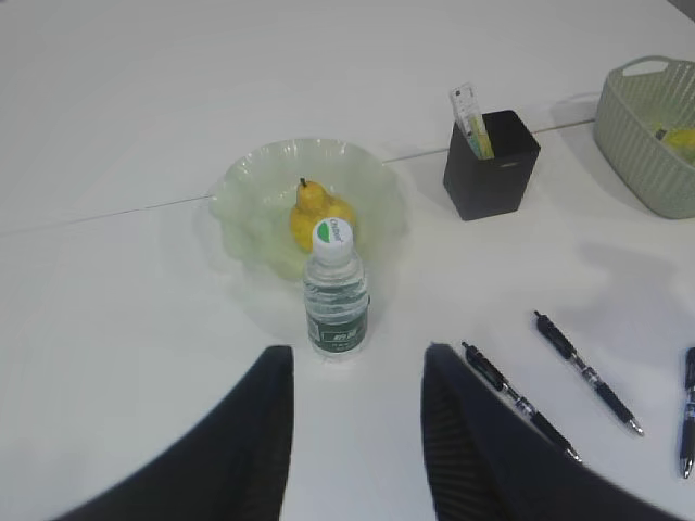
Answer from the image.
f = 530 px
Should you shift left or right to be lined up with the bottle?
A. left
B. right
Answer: A
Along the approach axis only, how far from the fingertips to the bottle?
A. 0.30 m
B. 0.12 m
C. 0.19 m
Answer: A
